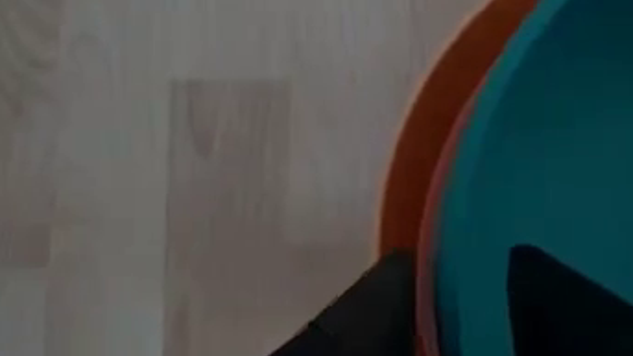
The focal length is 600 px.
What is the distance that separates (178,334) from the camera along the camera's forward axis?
0.219 m

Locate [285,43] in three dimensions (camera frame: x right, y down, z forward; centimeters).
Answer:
(-1.1, -4.8, 21.7)

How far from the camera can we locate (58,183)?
23.0 cm

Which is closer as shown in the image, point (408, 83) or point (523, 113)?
point (523, 113)

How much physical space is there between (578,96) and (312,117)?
3.94 inches

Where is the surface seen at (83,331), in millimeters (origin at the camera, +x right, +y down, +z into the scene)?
(-81, 54, 225)

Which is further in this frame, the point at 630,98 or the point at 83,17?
the point at 83,17

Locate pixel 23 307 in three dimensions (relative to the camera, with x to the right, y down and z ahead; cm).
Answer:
(-10.3, 4.6, 23.0)

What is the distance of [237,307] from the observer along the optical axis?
216mm

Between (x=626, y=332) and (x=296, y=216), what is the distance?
0.501 feet

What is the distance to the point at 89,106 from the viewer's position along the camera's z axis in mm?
229

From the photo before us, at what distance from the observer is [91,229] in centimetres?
22.7

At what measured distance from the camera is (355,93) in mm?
212

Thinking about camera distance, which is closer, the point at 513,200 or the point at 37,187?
the point at 513,200

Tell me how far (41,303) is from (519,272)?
0.620ft

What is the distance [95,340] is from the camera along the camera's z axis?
0.736 feet

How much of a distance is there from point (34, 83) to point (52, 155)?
0.027 metres

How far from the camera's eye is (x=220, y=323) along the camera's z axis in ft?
0.711

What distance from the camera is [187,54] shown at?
223 millimetres

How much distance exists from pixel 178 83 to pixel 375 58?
0.233ft

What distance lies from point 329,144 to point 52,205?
0.334 feet
